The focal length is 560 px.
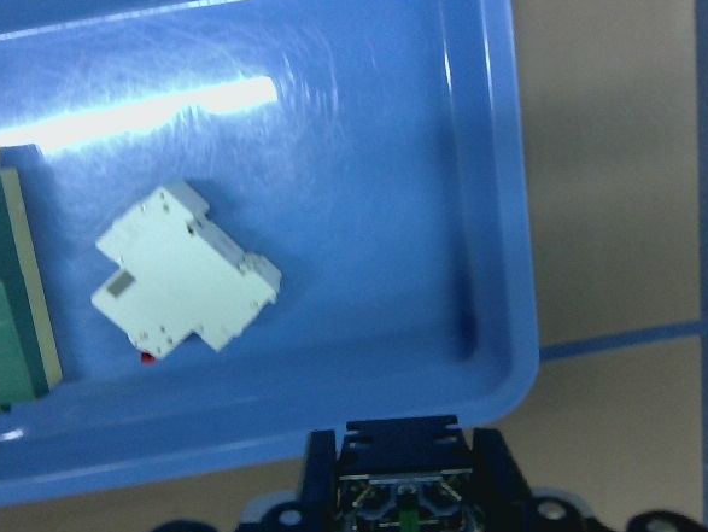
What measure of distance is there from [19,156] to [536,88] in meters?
0.265

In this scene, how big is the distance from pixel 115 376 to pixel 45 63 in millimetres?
164

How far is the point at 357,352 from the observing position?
0.312 metres

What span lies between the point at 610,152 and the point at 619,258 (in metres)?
0.061

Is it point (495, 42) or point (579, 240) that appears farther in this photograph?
point (579, 240)

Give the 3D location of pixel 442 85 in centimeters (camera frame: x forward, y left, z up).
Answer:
(27.8, -4.4, 9.1)

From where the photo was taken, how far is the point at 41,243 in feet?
0.948

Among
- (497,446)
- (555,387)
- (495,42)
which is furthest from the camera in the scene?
(555,387)

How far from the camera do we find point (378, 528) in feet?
0.443

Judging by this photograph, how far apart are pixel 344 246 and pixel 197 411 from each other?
124 millimetres

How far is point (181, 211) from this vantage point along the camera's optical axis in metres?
0.265

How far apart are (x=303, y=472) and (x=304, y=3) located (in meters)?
0.220

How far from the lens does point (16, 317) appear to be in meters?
0.272

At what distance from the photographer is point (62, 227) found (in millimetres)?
287

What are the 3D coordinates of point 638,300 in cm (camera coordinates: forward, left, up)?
(32.5, -16.7, -2.1)

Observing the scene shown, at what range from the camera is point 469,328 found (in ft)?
1.010

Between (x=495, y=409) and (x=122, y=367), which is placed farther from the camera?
(x=122, y=367)

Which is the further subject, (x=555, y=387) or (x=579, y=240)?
(x=555, y=387)

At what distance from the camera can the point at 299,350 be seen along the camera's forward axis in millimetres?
310

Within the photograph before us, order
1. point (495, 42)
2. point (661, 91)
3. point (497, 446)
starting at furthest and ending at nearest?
1. point (661, 91)
2. point (495, 42)
3. point (497, 446)

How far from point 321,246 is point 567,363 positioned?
164 millimetres

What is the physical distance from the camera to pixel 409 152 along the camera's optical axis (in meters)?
0.287

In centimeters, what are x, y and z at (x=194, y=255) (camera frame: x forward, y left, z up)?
(27.2, 7.7, 0.5)
